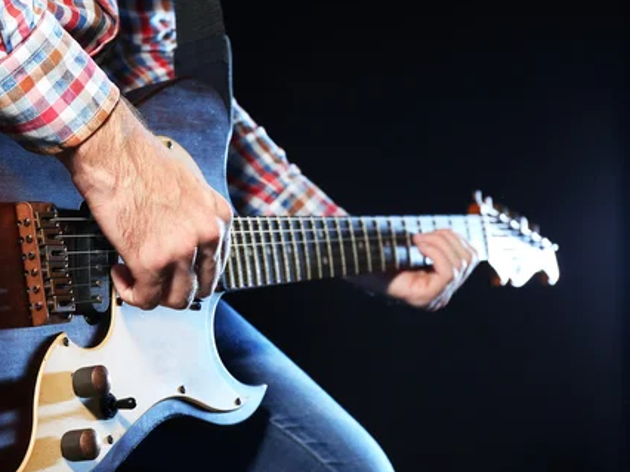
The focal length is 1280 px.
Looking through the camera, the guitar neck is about 1.6 m away.
